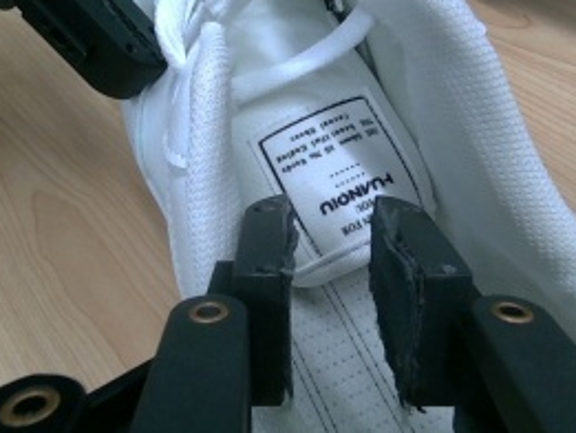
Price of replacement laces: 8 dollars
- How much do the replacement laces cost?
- 8 dollars
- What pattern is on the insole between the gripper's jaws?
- Small dots and dark lines
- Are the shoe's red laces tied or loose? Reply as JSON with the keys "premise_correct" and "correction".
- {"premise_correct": false, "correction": "The laces are white, not red."}
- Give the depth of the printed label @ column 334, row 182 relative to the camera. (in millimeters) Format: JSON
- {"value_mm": 135}
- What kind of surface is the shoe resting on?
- A light wood-grain surface
